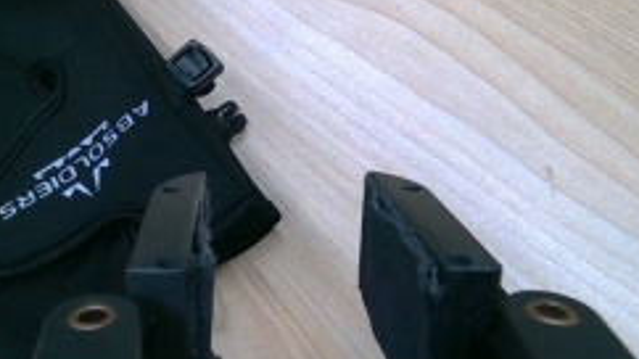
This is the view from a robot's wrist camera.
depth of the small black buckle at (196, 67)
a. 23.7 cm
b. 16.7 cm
b
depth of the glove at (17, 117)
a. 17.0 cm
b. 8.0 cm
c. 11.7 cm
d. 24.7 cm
a
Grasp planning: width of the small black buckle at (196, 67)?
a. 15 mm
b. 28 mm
a
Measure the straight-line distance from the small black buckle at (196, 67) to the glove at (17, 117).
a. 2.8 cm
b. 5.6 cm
b
